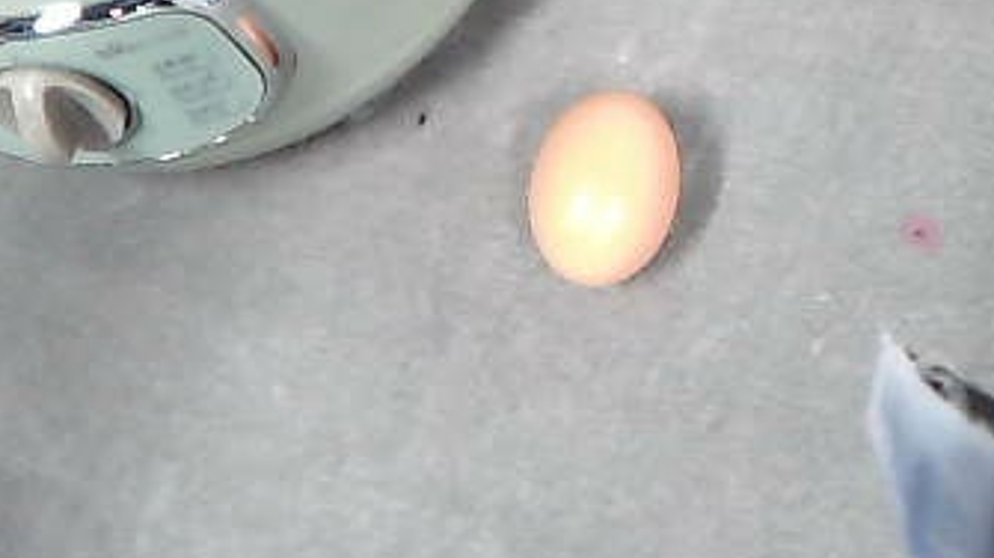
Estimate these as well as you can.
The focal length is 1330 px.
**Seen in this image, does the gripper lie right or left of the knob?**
right

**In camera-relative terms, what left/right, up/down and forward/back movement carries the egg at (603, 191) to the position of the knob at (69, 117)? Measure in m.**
left 0.148; up 0.021; back 0.004

